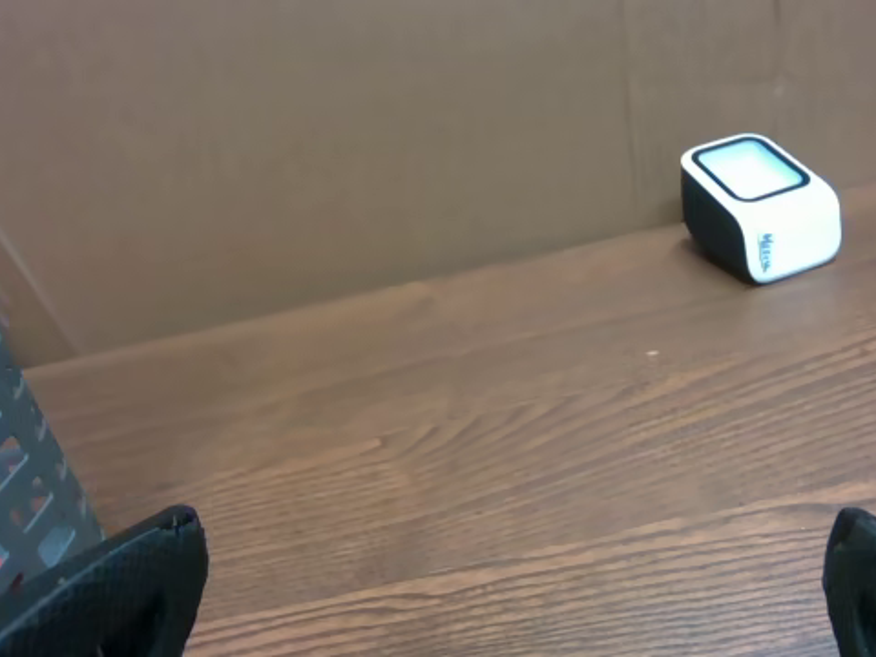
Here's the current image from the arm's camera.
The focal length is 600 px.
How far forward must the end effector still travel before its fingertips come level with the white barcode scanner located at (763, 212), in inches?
15
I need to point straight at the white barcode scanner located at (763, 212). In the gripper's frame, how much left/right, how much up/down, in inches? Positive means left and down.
[-8, 2]
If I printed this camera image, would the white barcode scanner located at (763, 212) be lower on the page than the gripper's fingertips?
no
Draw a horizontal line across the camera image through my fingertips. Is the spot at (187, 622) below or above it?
below
